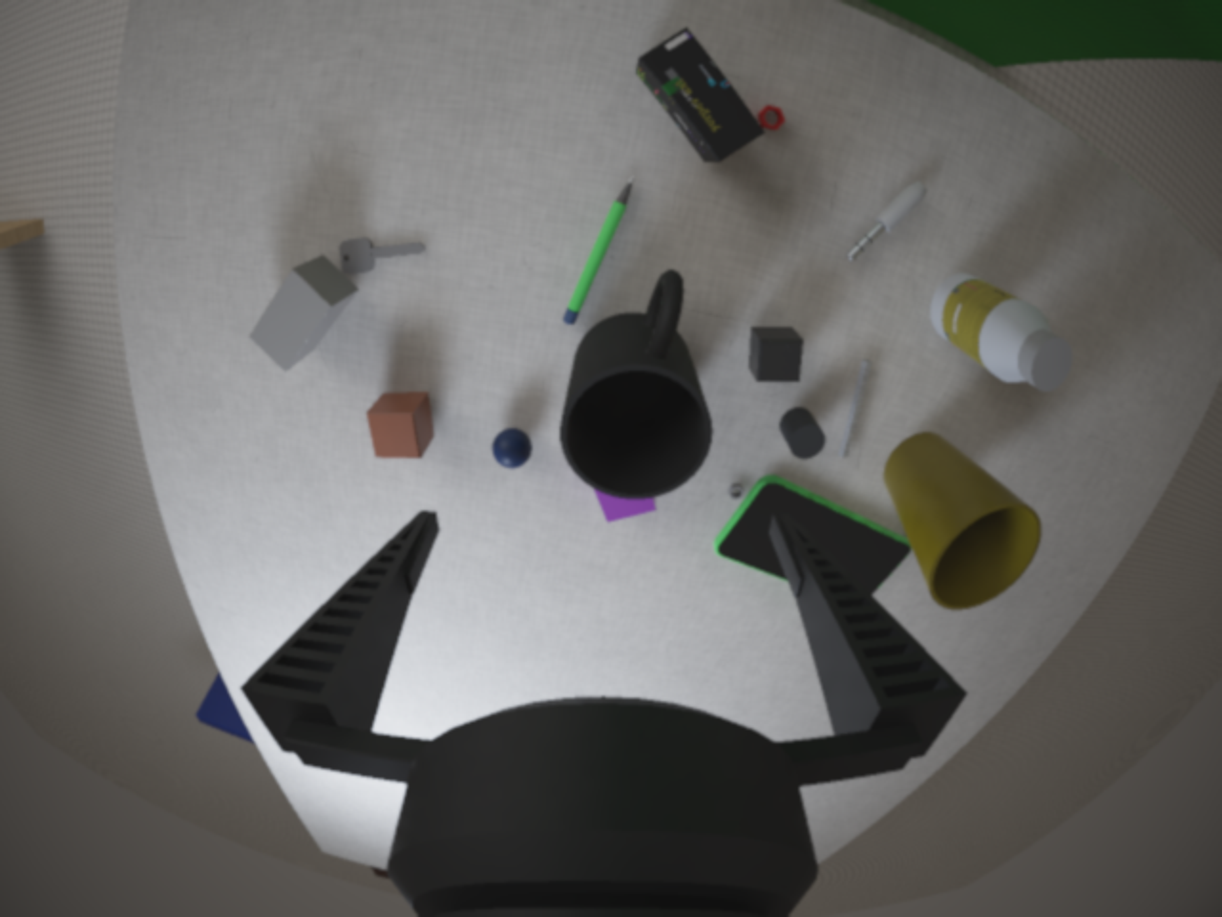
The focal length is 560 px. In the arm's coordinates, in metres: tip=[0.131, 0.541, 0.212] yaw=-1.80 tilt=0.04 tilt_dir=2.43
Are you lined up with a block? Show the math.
Block: pixel (776, 354)
Spot straight below the gripper: (611, 335)
Gap right in the picture ≈ 0.091 m
Gap up in the picture ≈ 0.000 m
Picture right, in the arm's axes = (cos(yaw), sin(yaw)) = (cos(-1.80), sin(-1.80)) = (-0.227, -0.974)
Picture up, in the arm's axes = (-sin(yaw), cos(yaw)) = (0.974, -0.227)
Move = gap right × picture right + gap up × picture up = 0.091 × (-0.227, -0.974) + 0.000 × (0.974, -0.227) = (-0.021, -0.089) m
Target = tip + move = (0.131, 0.541) + (-0.021, -0.089) = (0.110, 0.452) m
Distance to move = √((-0.021)² + (-0.089)²) = 0.091 m
Lined up (within 0.02 m)? 0.091 ≥ 0.02, so no
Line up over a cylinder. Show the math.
Cylinder: pixel (802, 432)
Spot straight below the gripper: (611, 335)
Gap right in the picture ≈ 0.116 m
Gap up in the picture ≈ -0.049 m
Picture right, in the arm's axes = (cos(yaw), sin(yaw)) = (cos(-1.80), sin(-1.80)) = (-0.227, -0.974)
Picture up, in the arm's axes = (-sin(yaw), cos(yaw)) = (0.974, -0.227)
Move = gap right × picture right + gap up × picture up = 0.116 × (-0.227, -0.974) + (-0.049) × (0.974, -0.227) = (-0.074, -0.102) m
Target = tip + move = (0.131, 0.541) + (-0.074, -0.102) = (0.057, 0.439) m
Distance to move = √((-0.074)² + (-0.102)²) = 0.126 m
Already lined up (within 0.02 m)? 0.126 ≥ 0.02, so no
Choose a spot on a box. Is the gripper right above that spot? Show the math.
Box: pixel (697, 96)
Spot straight below the gripper: (611, 335)
Gap right in the picture ≈ 0.037 m
Gap up in the picture ≈ 0.133 m
Picture right, in the arm's axes = (cos(yaw), sin(yaw)) = (cos(-1.80), sin(-1.80)) = (-0.227, -0.974)
Picture up, in the arm's axes = (-sin(yaw), cos(yaw)) = (0.974, -0.227)
Move = gap right × picture right + gap up × picture up = 0.037 × (-0.227, -0.974) + 0.133 × (0.974, -0.227) = (0.121, -0.066) m
Target = tip + move = (0.131, 0.541) + (0.121, -0.066) = (0.252, 0.475) m
Distance to move = √(0.121² + (-0.066)²) = 0.138 m
Lined up (within 0.02 m)? 0.138 ≥ 0.02, so no
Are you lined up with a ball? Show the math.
Ball: pixel (512, 447)
Spot straight below the gripper: (611, 335)
Gap right in the picture ≈ -0.060 m
Gap up in the picture ≈ -0.064 m
Picture right, in the arm's axes = (cos(yaw), sin(yaw)) = (cos(-1.80), sin(-1.80)) = (-0.227, -0.974)
Picture up, in the arm's axes = (-sin(yaw), cos(yaw)) = (0.974, -0.227)
Move = gap right × picture right + gap up × picture up = -0.060 × (-0.227, -0.974) + (-0.064) × (0.974, -0.227) = (-0.049, 0.073) m
Target = tip + move = (0.131, 0.541) + (-0.049, 0.073) = (0.082, 0.614) m
Distance to move = √((-0.049)² + 0.073²) = 0.088 m
Lined up (within 0.02 m)? 0.088 ≥ 0.02, so no
